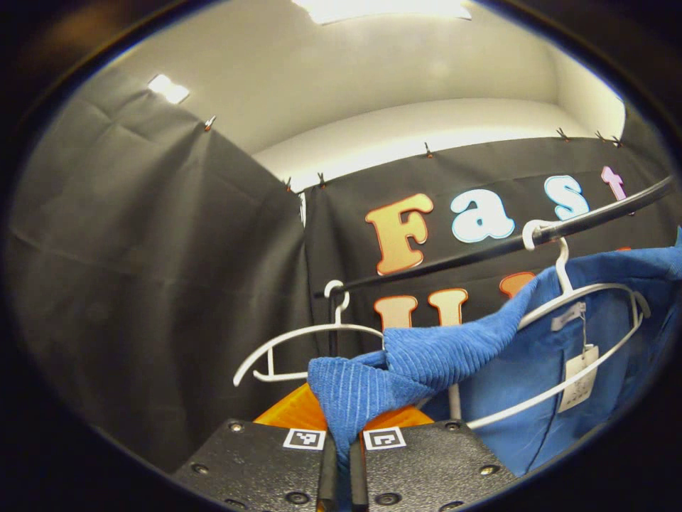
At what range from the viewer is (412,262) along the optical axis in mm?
779

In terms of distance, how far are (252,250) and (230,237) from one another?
0.109 m

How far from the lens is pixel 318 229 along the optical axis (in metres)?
1.084

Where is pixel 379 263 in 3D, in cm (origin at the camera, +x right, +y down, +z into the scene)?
(14.4, 3.2, 85.0)

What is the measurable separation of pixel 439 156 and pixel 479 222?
430 mm

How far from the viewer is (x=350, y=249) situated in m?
0.940

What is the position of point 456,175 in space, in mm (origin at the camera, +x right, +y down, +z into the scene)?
(483, -387, 812)

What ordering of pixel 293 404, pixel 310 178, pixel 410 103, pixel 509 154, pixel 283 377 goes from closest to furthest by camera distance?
pixel 293 404
pixel 283 377
pixel 509 154
pixel 310 178
pixel 410 103

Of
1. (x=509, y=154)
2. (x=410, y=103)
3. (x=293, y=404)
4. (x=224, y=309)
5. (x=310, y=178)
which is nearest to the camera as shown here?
(x=293, y=404)

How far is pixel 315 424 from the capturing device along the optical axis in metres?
0.073

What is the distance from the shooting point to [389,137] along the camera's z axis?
5.914ft

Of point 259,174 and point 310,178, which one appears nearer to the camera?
point 259,174

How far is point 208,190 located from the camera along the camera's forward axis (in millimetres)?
644

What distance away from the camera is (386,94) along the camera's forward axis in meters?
1.672

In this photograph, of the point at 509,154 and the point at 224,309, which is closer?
the point at 224,309

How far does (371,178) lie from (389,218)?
0.952ft

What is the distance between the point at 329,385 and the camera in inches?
3.64

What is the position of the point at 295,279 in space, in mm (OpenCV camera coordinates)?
(-190, 110, 938)

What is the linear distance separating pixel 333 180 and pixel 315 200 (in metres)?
0.155

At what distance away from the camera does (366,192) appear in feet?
3.300

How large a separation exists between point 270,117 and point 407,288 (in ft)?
7.649

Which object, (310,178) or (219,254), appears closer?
(219,254)

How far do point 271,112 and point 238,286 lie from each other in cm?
216.2
